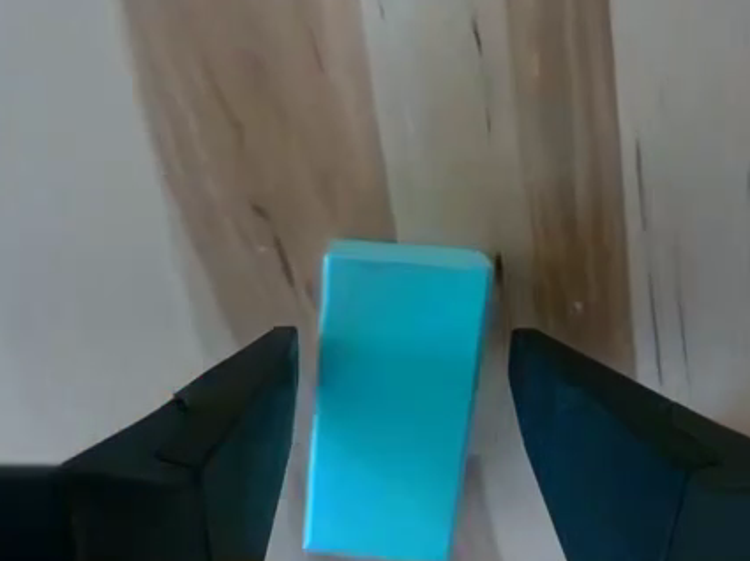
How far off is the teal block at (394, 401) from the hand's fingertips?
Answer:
About 0.5 inches from the teal block at (394, 401).
